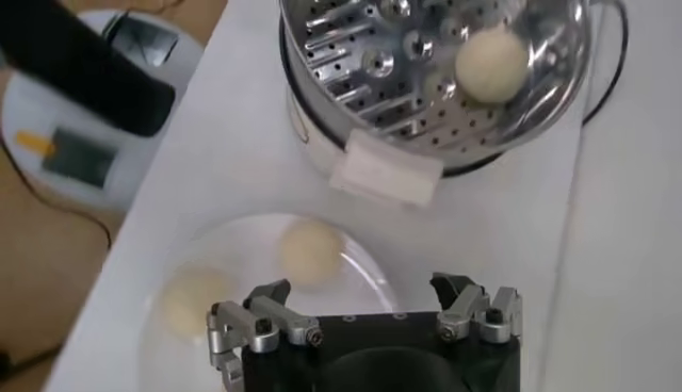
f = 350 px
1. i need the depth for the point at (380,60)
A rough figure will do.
~15 in
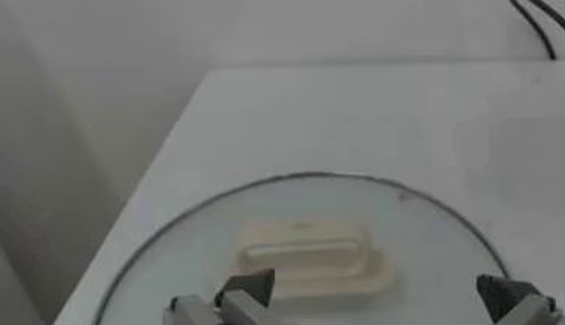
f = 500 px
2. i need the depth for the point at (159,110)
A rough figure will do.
~28 in
